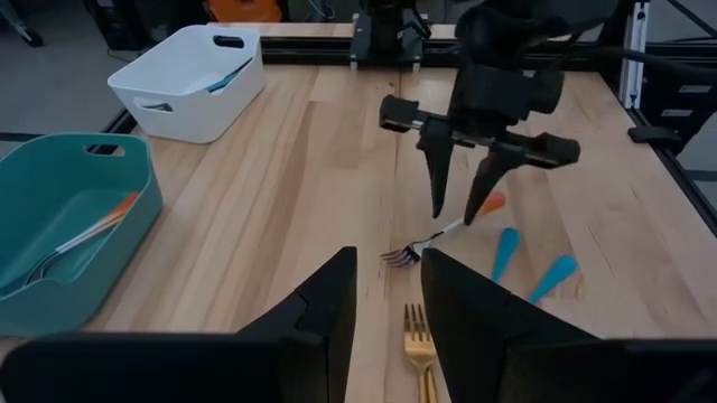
more distant: the gold fork or the white bin at pixel x=180, y=102: the white bin
the white bin at pixel x=180, y=102 physical width: 21.5cm
distance from camera to the teal bin at pixel x=65, y=184: 41.1cm
